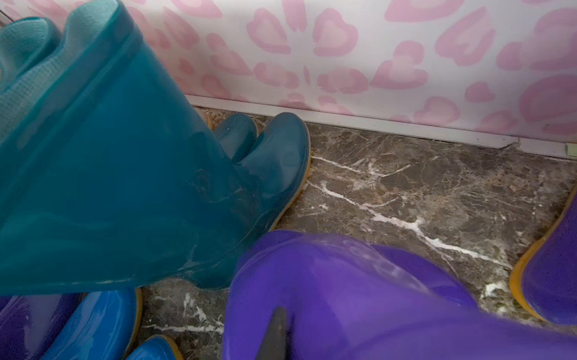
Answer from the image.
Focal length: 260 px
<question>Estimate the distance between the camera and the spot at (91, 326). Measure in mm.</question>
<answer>330 millimetres.</answer>
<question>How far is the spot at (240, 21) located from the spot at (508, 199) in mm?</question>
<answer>403 millimetres.</answer>
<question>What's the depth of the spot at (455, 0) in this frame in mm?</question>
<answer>238 millimetres.</answer>
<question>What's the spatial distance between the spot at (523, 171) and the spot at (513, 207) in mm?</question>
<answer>51 millimetres.</answer>
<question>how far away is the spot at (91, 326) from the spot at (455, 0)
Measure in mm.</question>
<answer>531 millimetres.</answer>
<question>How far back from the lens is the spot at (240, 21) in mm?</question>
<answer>339 millimetres.</answer>
